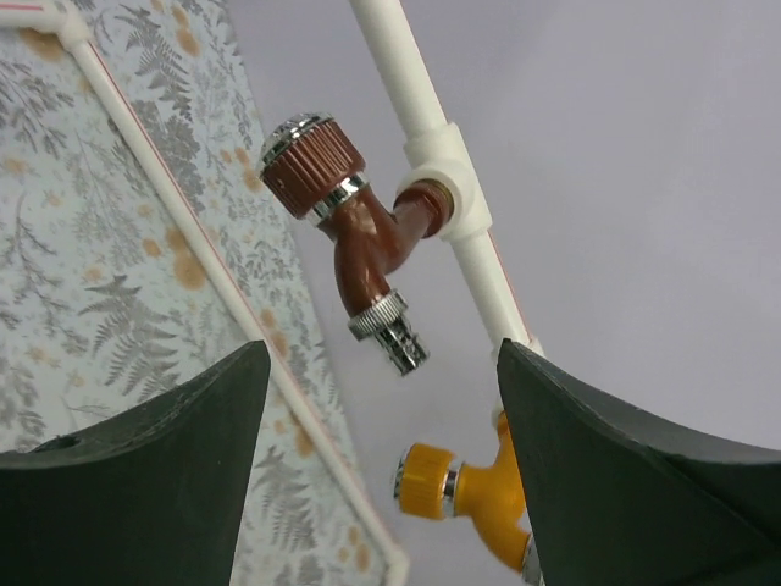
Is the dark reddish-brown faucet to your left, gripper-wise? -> yes
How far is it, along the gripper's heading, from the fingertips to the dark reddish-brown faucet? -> approx. 0.065 m
